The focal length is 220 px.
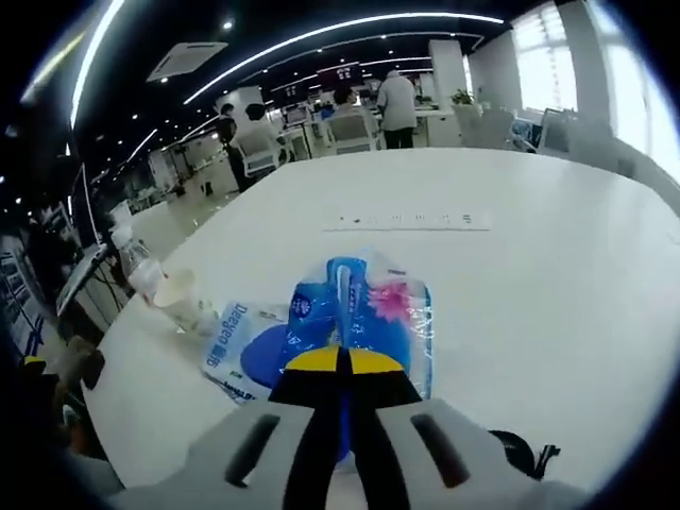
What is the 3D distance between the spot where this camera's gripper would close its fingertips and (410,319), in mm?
33

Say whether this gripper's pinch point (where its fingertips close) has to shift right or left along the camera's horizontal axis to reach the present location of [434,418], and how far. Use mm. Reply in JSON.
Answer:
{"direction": "right", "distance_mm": 17}

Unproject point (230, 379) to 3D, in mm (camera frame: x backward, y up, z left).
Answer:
(-184, -135, 119)

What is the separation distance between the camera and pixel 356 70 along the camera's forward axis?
7.443ft

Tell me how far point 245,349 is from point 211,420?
97mm

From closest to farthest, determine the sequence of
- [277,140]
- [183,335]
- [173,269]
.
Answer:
[183,335] → [173,269] → [277,140]

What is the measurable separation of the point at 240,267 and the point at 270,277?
0.275 ft

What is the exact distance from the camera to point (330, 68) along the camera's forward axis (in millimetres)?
2335

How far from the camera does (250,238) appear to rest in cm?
45.0

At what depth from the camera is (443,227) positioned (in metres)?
0.340

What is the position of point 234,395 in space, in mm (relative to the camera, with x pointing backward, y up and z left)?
(-173, -147, 112)

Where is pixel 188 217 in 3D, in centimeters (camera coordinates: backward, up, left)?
(-369.6, 67.8, 312.6)

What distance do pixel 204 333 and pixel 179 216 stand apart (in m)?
5.126

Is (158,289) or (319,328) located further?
(158,289)

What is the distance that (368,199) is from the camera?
48.1 centimetres

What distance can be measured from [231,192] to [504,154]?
4701 mm

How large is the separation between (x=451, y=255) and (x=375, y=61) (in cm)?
620.3

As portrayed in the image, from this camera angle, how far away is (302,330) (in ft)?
0.422

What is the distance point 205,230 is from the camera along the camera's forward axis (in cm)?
56.8

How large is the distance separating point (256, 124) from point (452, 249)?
2855 mm

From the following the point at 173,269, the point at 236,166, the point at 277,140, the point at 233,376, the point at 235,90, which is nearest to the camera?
the point at 233,376

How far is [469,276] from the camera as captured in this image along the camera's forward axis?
248 mm

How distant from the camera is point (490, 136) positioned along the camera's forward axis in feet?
3.286

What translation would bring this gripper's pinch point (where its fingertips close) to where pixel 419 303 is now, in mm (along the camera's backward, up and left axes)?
(-11, 21, -38)

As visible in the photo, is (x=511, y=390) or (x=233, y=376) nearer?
(x=511, y=390)

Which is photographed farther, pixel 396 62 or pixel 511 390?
pixel 396 62

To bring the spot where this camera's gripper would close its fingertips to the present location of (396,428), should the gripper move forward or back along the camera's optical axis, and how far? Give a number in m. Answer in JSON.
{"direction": "back", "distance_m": 0.078}
